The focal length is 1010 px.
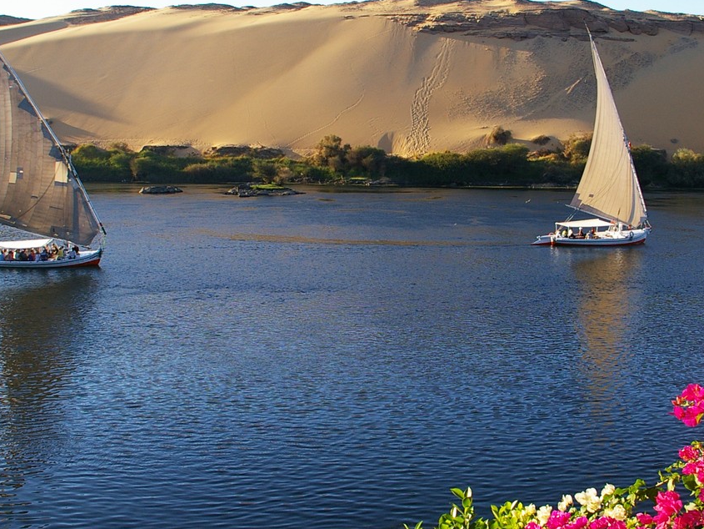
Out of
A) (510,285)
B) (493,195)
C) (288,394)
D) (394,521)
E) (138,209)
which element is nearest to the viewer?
(394,521)

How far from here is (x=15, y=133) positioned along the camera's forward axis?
3772 cm

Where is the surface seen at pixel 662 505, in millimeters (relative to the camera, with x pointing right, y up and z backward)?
(2081, -1608, -6779)

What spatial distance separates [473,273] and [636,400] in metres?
17.8

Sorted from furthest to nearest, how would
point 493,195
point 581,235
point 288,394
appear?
point 493,195 → point 581,235 → point 288,394

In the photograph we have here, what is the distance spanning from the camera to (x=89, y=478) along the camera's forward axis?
16479 millimetres

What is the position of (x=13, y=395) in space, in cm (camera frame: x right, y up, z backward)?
(-702, -272, -2133)

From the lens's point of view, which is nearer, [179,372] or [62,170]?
[179,372]

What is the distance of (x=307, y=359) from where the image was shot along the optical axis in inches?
958

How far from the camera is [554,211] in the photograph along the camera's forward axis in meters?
63.0

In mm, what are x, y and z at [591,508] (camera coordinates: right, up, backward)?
(1765, -1797, -7487)

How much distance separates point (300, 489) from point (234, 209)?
47767 millimetres

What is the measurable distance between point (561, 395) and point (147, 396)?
8562 mm

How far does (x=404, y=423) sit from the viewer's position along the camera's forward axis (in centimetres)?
1904

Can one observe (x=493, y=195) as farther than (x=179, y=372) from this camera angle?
Yes

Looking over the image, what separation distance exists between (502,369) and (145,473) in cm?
968

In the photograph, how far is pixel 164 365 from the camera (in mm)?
23806

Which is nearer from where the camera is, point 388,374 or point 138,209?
point 388,374

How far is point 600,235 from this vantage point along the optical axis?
46830 mm

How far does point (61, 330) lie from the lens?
91.7ft

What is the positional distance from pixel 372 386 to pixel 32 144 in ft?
69.9

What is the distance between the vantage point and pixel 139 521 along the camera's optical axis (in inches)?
579

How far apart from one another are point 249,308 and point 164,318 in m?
2.74
